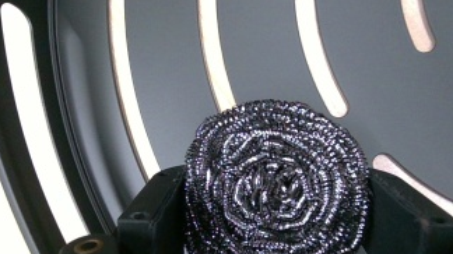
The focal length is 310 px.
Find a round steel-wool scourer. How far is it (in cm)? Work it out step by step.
Location: (277, 175)
Opposite edges: (186, 198), (368, 198)
Apparent size = 368 - 186 = 182 px
True size ≈ 4.5 cm
Distance = focal length * true size / apparent size = 310 * 4.5 / 182 = 7.7 cm
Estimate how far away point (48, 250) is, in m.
0.084
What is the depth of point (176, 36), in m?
0.129
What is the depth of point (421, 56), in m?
0.117
